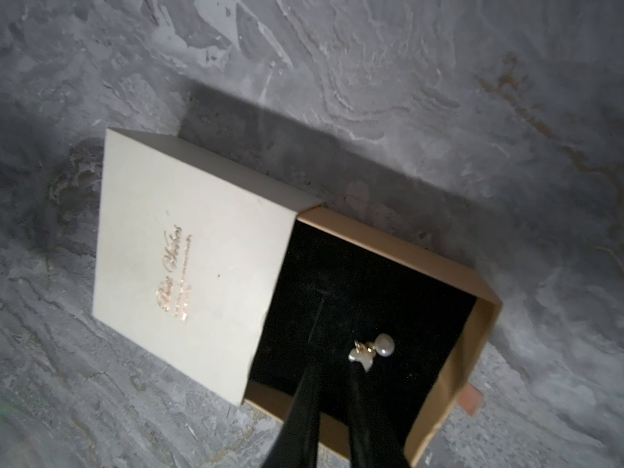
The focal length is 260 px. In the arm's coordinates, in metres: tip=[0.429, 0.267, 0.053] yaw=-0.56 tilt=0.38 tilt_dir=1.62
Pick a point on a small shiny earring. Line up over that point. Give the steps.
Small shiny earring: at (362, 355)
Where the gripper would land: (351, 338)
Offset right in the picture ≈ 0.006 m
Offset up in the picture ≈ -0.003 m
Picture right, in the arm's axes = (cos(yaw), sin(yaw)) = (cos(-0.56), sin(-0.56)) = (0.847, -0.531)
Picture up, in the arm's axes = (-sin(yaw), cos(yaw)) = (0.531, 0.847)
Move = offset right × picture right + offset up × picture up = 0.006 × (0.847, -0.531) + (-0.003) × (0.531, 0.847) = (0.003, -0.006) m
Goal = tip + move = (0.429, 0.267) + (0.003, -0.006) = (0.432, 0.261) m
Length of the move = √(0.003² + (-0.006)²) = 0.007 m
Lined up already (within 0.02 m)? 0.007 < 0.02, so yes
